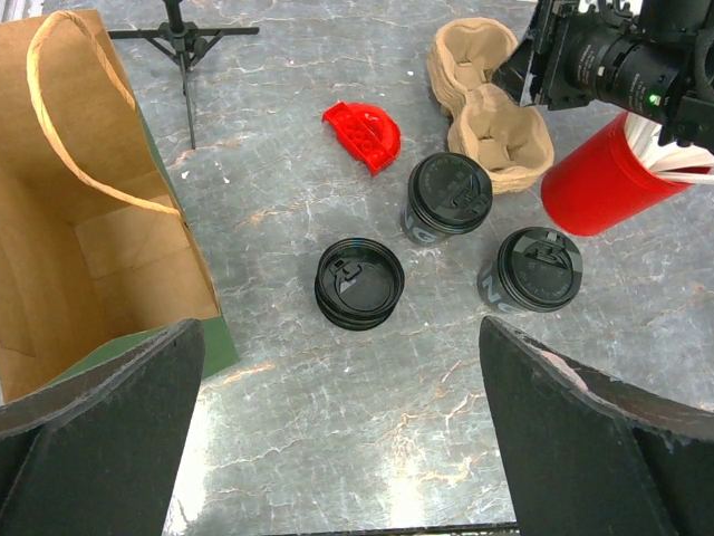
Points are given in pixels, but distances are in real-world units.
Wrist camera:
**Question:** How much is the distance from the spot at pixel (x=472, y=237) to the spot at pixel (x=117, y=251)? Round it. Spell it out.
**Answer:** forty-one centimetres

**Question:** distance camera the spot at pixel (x=524, y=21)
Round it. Spell it out.
**Answer:** seventy-one centimetres

**Question:** Tell me the distance between the camera and the spot at pixel (x=483, y=66). Round it. Spell it out.
**Answer:** sixty-two centimetres

**Question:** What's the depth to the spot at pixel (x=331, y=45)? Round it. Spell it out.
**Answer:** sixty-four centimetres

**Question:** Figure out whether the spot at pixel (x=272, y=494) or the spot at pixel (x=472, y=237) is nearer the camera.
**Answer:** the spot at pixel (x=272, y=494)

**Question:** At what distance from the camera does the spot at pixel (x=117, y=251) appear? Round it. Spell it out.
**Answer:** fifty-one centimetres

**Question:** how far is it the spot at pixel (x=232, y=437) to the spot at pixel (x=272, y=494)
Round it. Spell it out.
**Answer:** seven centimetres

**Question:** For this image, determine the depth of the spot at pixel (x=232, y=437). Round it. Spell it out.
**Answer:** forty-nine centimetres

